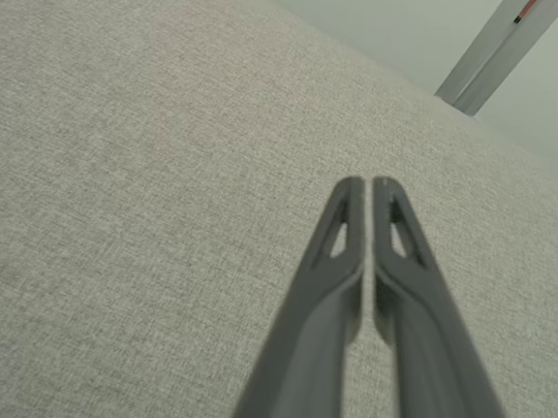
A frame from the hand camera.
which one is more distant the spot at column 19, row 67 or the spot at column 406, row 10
The spot at column 406, row 10

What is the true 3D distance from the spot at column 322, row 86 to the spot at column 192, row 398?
235 mm

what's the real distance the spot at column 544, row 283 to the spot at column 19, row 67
313 mm

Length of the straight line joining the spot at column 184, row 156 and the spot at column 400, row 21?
552 mm

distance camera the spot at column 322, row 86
353 mm

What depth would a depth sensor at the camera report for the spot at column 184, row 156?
253 mm

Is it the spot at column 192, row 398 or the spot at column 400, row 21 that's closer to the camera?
The spot at column 192, row 398

